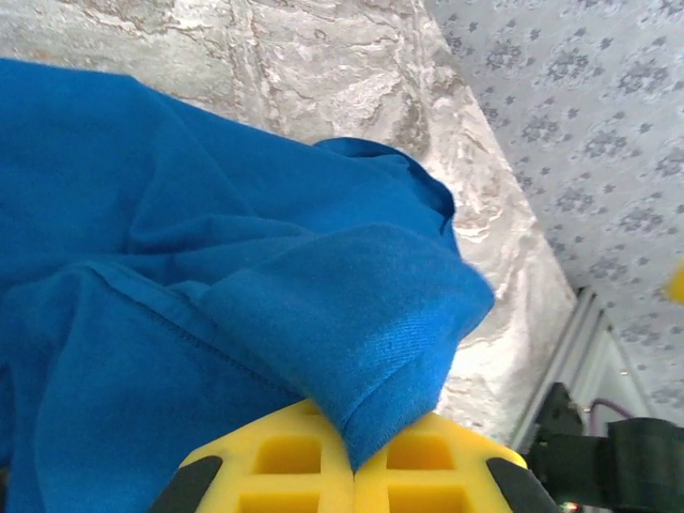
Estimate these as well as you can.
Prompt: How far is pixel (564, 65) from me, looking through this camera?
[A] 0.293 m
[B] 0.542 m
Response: B

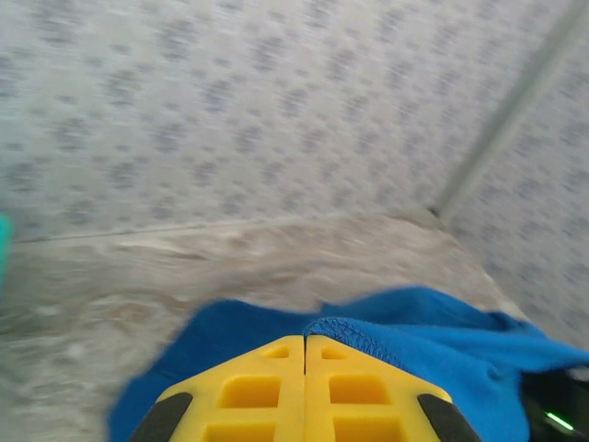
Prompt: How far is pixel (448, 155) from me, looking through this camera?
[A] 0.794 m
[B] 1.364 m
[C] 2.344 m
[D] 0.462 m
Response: A

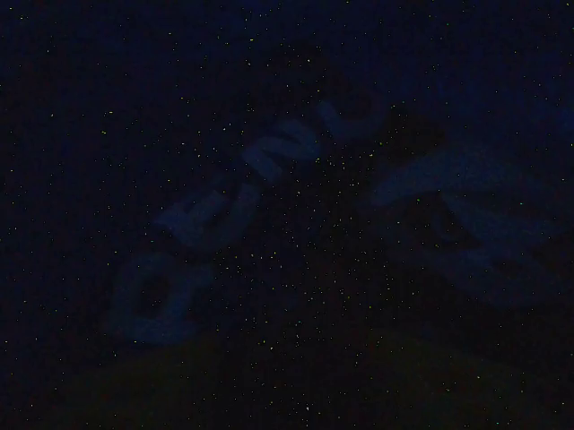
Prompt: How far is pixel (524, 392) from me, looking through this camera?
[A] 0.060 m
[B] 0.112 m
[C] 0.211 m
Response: A

